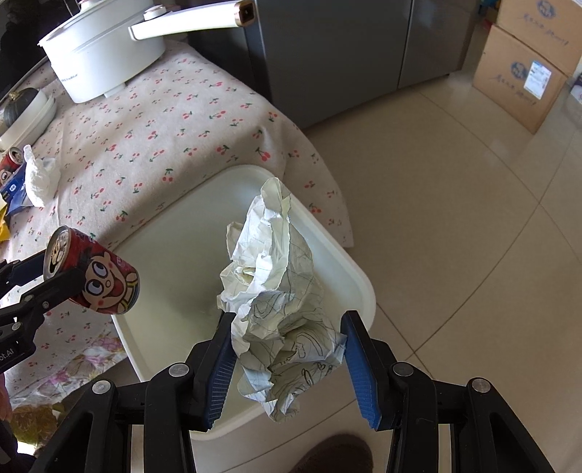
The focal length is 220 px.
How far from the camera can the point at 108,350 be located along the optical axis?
308 mm

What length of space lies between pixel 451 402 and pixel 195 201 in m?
0.282

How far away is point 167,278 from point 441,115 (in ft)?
2.861

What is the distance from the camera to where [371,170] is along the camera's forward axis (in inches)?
23.47

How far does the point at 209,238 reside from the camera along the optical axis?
13.49 inches

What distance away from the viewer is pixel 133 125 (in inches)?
10.73

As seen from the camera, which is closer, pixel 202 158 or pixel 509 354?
pixel 202 158

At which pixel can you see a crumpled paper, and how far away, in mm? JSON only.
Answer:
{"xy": [276, 291], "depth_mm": 96}

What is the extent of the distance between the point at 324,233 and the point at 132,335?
0.710 ft

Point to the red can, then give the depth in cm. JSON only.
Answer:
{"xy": [106, 277], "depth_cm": 17.2}

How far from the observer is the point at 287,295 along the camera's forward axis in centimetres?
10.0

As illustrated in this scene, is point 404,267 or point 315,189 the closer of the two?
point 315,189

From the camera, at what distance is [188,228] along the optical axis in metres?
0.304

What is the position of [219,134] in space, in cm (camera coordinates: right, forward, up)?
(-7.0, 23.8, 10.7)

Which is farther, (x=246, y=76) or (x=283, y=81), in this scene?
(x=246, y=76)

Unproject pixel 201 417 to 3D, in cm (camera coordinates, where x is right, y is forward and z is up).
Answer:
(-2.6, 6.2, -4.9)

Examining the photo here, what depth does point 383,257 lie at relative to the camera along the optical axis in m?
0.505

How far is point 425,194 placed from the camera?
1.845 ft

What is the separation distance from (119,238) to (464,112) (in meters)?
1.012
